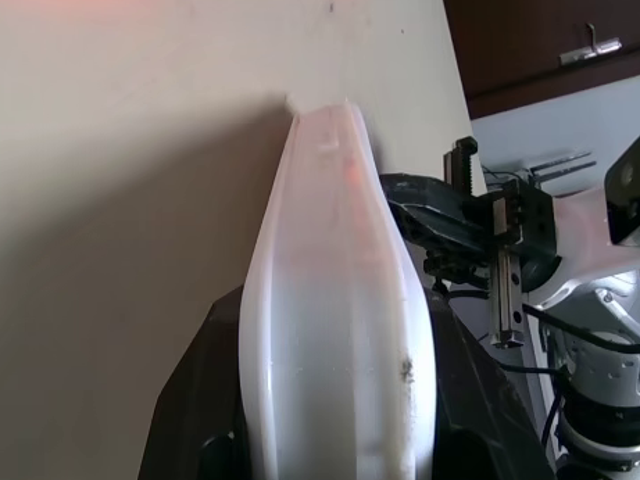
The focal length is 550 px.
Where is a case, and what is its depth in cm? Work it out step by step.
Location: (339, 293)
Endpoints: (238, 322), (428, 306)
Span in pixels = √((428 − 238)² + (322 − 306)²) = 191 px
Physical span ≈ 2.9 cm
Distance from the camera = focal length × physical span / span in pixels = 550 × 2.9 / 191 = 8.4 cm
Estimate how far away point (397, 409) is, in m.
0.076
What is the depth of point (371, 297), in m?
0.082
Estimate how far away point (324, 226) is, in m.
0.095
